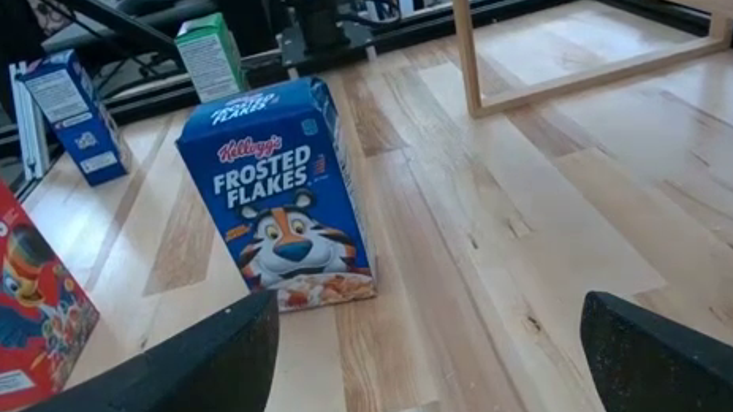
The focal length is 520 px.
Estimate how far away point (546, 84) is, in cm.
48.1
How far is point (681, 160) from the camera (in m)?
0.351
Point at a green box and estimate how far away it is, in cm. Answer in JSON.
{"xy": [206, 41], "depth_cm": 47.6}
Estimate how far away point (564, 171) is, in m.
0.369
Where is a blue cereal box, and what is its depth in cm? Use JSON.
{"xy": [262, 149], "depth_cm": 25.3}
